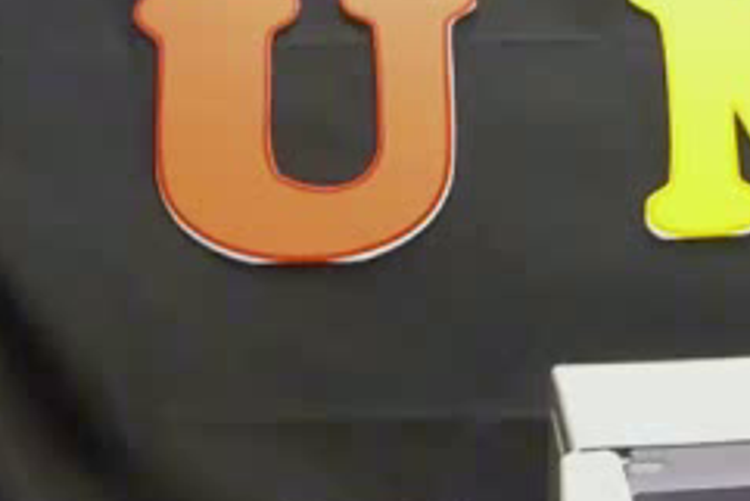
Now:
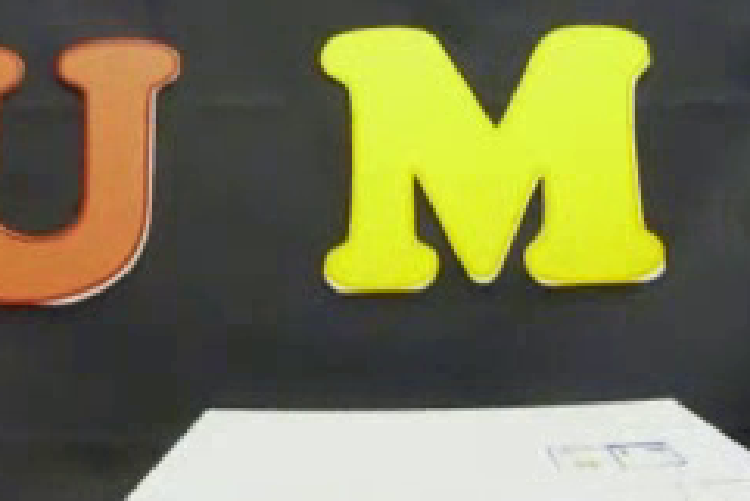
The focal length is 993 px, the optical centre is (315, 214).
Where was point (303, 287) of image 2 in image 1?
[620, 236]
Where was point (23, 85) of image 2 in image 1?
[300, 20]
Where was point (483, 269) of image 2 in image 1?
out of view
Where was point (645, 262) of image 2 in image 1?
out of view
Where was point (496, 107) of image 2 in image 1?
out of view
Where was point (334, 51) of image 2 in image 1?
out of view
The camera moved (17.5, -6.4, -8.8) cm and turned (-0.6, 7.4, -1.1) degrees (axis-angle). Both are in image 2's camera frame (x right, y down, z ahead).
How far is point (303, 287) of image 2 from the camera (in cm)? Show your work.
In image 1: (620, 236)
Lens distortion: too large to triangulate
Estimated depth ≈ 95.6 cm
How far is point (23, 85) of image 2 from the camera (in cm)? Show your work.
In image 1: (300, 20)
Lens distortion: too large to triangulate
Estimated depth ≈ 96.3 cm
